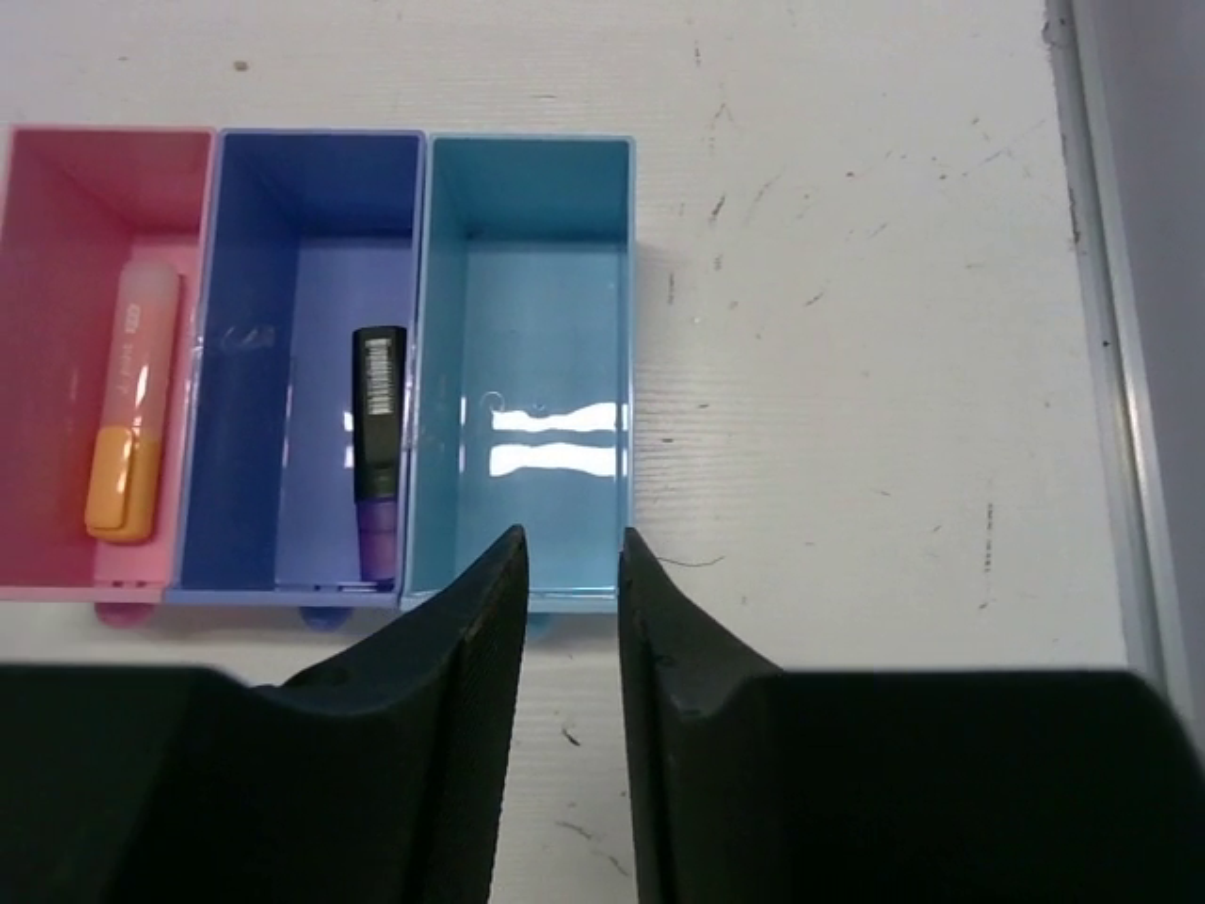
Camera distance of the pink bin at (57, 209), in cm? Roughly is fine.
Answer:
28 centimetres.
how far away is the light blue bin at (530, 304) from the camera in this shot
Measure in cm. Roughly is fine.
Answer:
32 centimetres.
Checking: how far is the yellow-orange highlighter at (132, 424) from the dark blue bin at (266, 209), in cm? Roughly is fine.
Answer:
10 centimetres.
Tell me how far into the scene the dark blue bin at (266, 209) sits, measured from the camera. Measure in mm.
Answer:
292 millimetres.
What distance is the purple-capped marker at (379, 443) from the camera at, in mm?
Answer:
293 millimetres.
